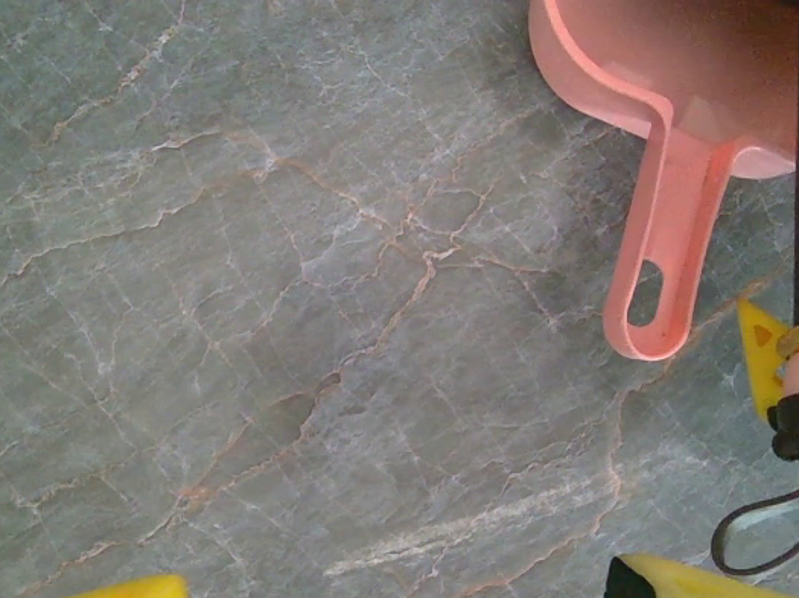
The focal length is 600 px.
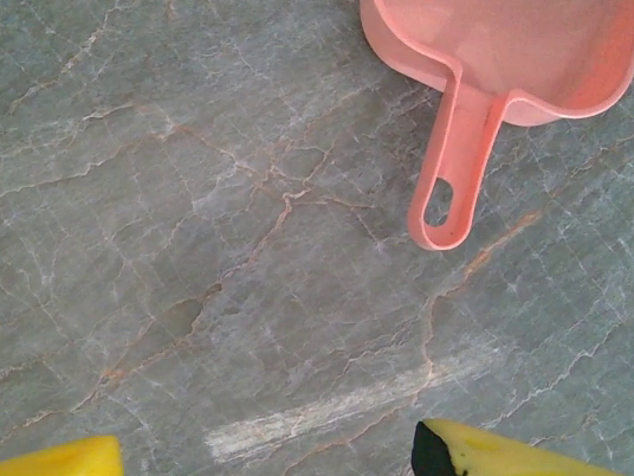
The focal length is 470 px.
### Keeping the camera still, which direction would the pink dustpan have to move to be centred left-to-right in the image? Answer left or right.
left

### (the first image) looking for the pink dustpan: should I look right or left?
right

